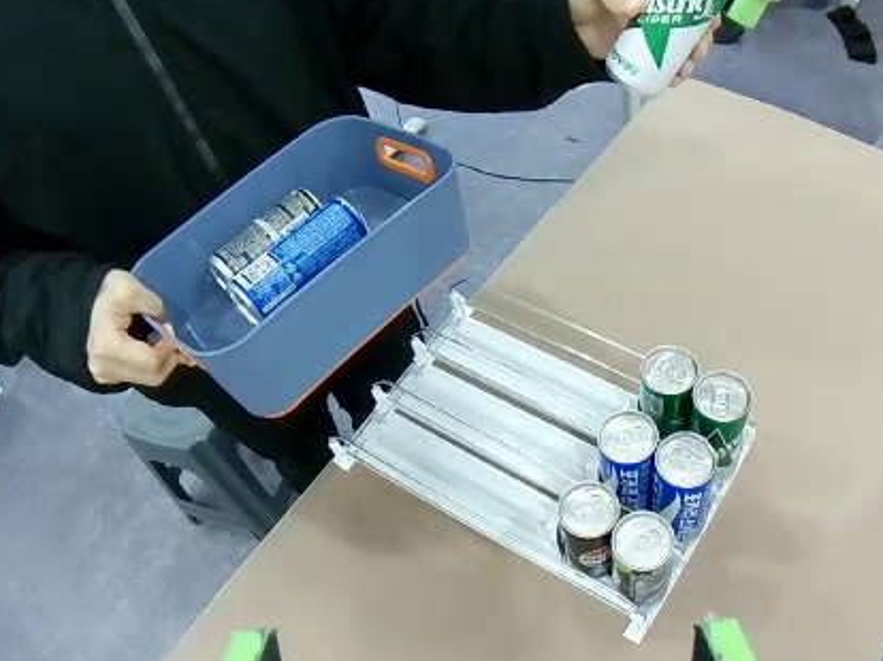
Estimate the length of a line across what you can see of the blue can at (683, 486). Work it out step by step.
Actual span ≈ 5.1 cm
Edges: (654, 485), (714, 489)
Span in the image = √((714 - 654)² + (489 - 485)²) = 60 px
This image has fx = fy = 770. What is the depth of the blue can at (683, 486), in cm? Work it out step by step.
Depth = focal length × actual span / span in the image = 770 × 5.1 / 60 = 65.4 cm
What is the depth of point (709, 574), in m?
0.707
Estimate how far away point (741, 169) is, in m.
0.969
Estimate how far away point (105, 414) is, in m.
2.065
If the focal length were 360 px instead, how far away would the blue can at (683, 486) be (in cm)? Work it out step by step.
Depth = focal length × actual span / span in the image = 360 × 5.1 / 60 = 30.6 cm
